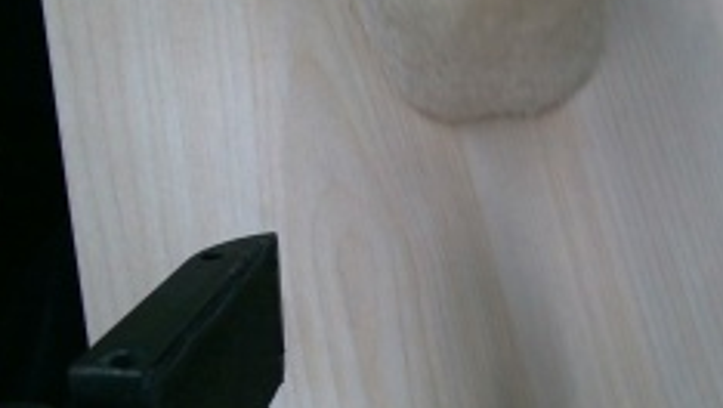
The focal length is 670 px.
**Question:** Point 224,264 is how far from the camera? In inches, please. A rough figure will do. Answer in JSON.
**Answer:** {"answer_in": 4}

**Question:** Point 78,122 is how far from the camera? In inches, please. A rough figure will do. Answer in JSON.
**Answer:** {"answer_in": 8}

**Question:** Point 421,100 is how far from the camera? In inches, please. A rough figure will do. Answer in JSON.
**Answer:** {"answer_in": 7}

